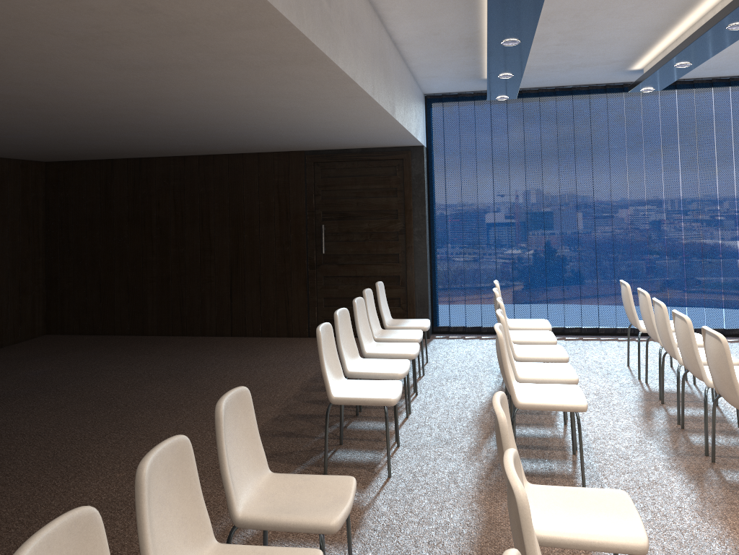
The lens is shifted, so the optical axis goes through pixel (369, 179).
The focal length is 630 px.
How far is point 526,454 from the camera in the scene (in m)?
4.27

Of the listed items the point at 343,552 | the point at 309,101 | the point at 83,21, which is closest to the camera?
the point at 83,21

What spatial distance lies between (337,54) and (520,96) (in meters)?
5.21

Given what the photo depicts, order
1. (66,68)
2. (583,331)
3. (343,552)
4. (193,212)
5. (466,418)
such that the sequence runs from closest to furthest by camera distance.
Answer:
1. (343,552)
2. (66,68)
3. (466,418)
4. (583,331)
5. (193,212)

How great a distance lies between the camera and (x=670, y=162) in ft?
25.5

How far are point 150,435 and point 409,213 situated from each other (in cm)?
423

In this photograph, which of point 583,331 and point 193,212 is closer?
point 583,331

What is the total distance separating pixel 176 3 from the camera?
233cm

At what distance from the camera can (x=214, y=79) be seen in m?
3.71

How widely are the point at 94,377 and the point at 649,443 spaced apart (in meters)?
5.27

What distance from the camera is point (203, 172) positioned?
8.64 m

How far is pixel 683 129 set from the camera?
776 cm

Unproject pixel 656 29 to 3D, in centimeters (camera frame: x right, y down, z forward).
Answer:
(248, -129, 547)

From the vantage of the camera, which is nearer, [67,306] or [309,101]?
[309,101]

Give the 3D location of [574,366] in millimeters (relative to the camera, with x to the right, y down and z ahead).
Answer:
(2100, 1917, 6491)

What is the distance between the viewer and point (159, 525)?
6.88ft

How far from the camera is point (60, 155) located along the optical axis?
27.0 ft

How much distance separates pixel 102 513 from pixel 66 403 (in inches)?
95.7

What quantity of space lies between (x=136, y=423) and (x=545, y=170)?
17.9ft

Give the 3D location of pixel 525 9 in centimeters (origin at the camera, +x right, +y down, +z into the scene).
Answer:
(99, -108, 402)

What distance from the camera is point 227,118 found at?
17.4 feet

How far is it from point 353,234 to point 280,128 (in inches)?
102
